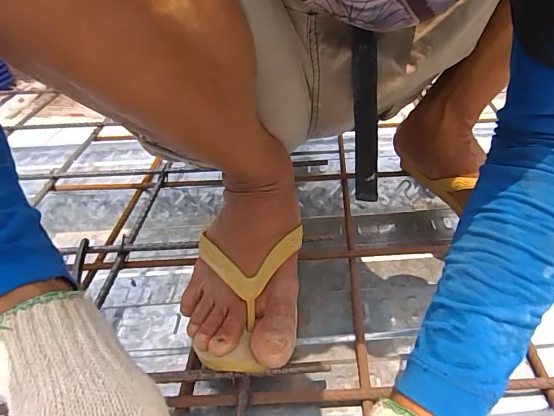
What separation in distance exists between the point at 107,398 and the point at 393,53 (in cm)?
35.2

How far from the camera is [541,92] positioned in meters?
0.23

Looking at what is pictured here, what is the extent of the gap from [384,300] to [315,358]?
91 millimetres

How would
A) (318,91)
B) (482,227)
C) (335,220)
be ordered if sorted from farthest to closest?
(335,220) > (318,91) > (482,227)

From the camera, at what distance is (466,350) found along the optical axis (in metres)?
0.22

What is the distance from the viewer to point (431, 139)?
0.47 metres

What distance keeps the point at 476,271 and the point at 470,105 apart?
26.7 cm

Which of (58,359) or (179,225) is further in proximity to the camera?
(179,225)

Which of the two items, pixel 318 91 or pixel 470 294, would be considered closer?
pixel 470 294

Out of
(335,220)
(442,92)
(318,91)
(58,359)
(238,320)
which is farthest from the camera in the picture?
(335,220)

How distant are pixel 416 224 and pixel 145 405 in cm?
42.9

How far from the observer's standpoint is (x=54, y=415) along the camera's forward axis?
0.21 meters

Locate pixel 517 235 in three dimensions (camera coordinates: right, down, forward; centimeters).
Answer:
(14.8, 1.7, 23.2)

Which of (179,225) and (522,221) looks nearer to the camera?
(522,221)

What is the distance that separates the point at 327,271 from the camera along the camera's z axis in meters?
0.51

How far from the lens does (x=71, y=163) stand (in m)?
0.65

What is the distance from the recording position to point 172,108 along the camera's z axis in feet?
0.78

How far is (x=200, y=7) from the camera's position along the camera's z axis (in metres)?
0.20

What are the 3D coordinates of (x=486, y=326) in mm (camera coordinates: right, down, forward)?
(121, 68, 226)

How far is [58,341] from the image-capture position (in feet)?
0.73

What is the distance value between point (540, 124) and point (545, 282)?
100 millimetres

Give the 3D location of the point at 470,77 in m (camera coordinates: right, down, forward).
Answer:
(0.217, -0.145, 0.413)

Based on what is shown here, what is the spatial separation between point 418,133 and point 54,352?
429 mm
